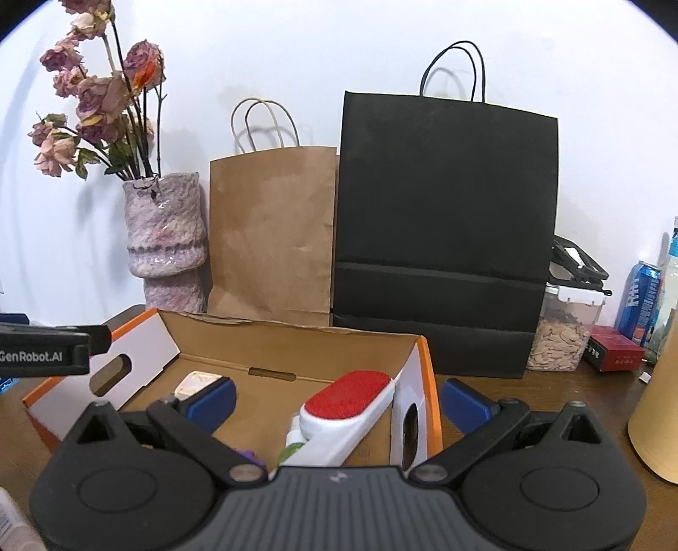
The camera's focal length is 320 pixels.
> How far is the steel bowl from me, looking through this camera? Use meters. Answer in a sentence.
This photo doesn't show any steel bowl.
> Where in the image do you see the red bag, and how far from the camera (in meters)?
This photo doesn't show any red bag.
